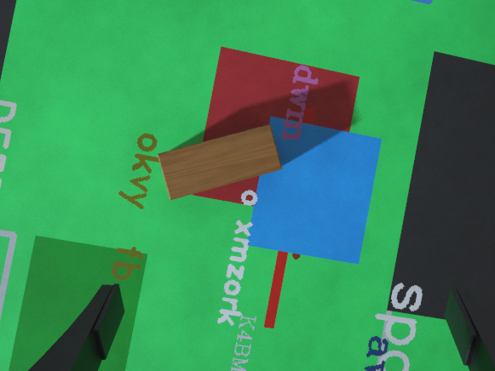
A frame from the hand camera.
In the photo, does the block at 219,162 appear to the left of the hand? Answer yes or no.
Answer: yes
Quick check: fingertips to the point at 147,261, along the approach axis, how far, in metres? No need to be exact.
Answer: 0.11 m or so.
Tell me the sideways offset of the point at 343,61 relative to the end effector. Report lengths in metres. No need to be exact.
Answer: 0.04 m to the right, roughly.
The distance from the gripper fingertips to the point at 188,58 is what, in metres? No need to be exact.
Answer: Looks like 0.18 m.
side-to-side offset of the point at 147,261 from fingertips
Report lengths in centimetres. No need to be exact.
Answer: Best guess: 8 cm to the left.
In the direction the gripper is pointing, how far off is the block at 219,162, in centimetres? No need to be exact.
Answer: 13 cm forward.
